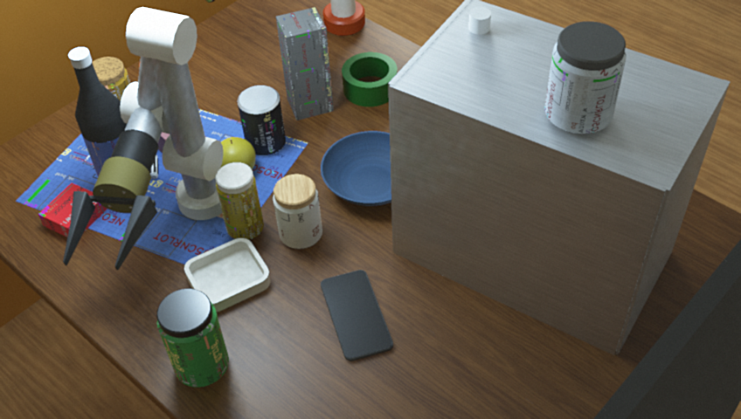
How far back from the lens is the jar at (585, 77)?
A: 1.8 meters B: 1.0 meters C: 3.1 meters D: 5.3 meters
B
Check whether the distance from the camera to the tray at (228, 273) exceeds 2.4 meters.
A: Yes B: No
B
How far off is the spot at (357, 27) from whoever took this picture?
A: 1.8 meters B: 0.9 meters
A
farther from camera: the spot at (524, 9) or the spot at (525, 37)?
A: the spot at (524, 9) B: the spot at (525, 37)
A
